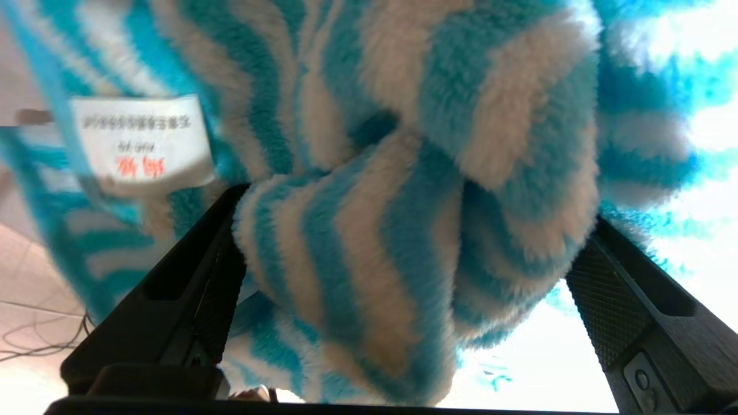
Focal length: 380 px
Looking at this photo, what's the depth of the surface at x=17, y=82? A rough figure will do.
13 cm
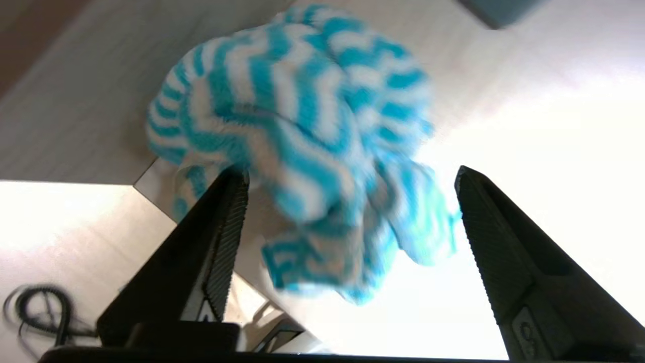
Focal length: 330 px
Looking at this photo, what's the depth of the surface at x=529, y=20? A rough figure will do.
31 cm
